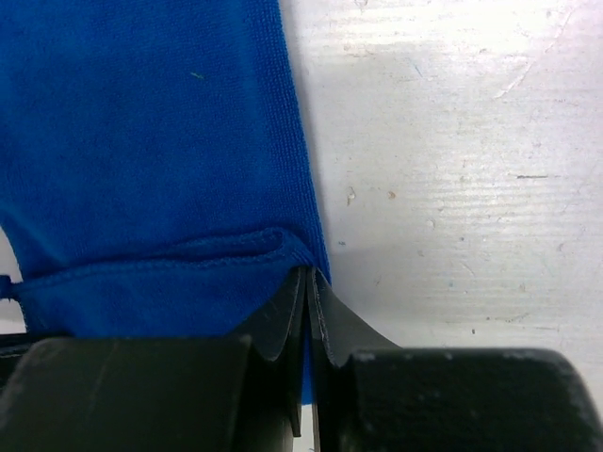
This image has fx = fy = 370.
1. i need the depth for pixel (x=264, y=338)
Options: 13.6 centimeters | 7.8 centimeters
7.8 centimeters
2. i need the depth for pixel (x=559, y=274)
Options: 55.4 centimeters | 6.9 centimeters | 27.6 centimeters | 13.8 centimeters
13.8 centimeters
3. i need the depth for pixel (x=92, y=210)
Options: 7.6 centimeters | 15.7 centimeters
15.7 centimeters
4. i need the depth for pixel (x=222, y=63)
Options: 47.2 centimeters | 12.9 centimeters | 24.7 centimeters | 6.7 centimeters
12.9 centimeters
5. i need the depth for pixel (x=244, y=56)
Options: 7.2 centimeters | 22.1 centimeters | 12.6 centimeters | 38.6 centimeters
12.6 centimeters
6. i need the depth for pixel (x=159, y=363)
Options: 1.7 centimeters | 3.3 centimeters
3.3 centimeters
